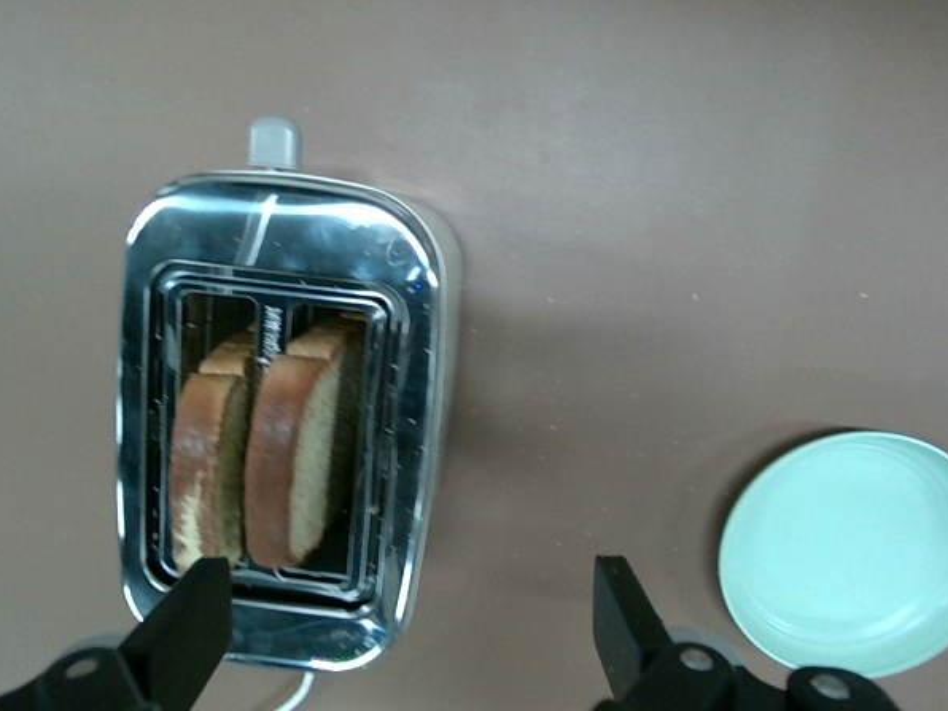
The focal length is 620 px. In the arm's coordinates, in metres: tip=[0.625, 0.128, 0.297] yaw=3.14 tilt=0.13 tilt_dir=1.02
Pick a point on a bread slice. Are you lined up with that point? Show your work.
Bread slice: at (301, 441)
Going straight down, the gripper lands at: (467, 337)
Offset right in the image ≈ -0.060 m
Offset up in the image ≈ 0.000 m
Image right, in the arm's axes = (cos(yaw), sin(yaw)) = (cos(3.14), sin(3.14)) = (-1.000, 0.002)
Image up, in the arm's axes = (-sin(yaw), cos(yaw)) = (-0.002, -1.000)
Move = offset right × image right + offset up × image up = -0.060 × (-1.000, 0.002) + 0.000 × (-0.002, -1.000) = (0.060, 0.000) m
Goal = tip + move = (0.625, 0.128) + (0.060, 0.000) = (0.685, 0.128) m
Distance to move = √(0.060² + 0.000²) = 0.060 m
Lined up (within 0.02 m)? 0.060 ≥ 0.02, so no
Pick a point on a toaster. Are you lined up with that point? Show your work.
Toaster: at (269, 248)
Going straight down, the gripper lands at: (467, 337)
Offset right in the image ≈ -0.078 m
Offset up in the image ≈ 0.079 m
Image right, in the arm's axes = (cos(yaw), sin(yaw)) = (cos(3.14), sin(3.14)) = (-1.000, 0.002)
Image up, in the arm's axes = (-sin(yaw), cos(yaw)) = (-0.002, -1.000)
Move = offset right × image right + offset up × image up = -0.078 × (-1.000, 0.002) + 0.079 × (-0.002, -1.000) = (0.078, -0.079) m
Goal = tip + move = (0.625, 0.128) + (0.078, -0.079) = (0.703, 0.049) m
Distance to move = √(0.078² + (-0.079)²) = 0.111 m
Lined up (within 0.02 m)? 0.111 ≥ 0.02, so no
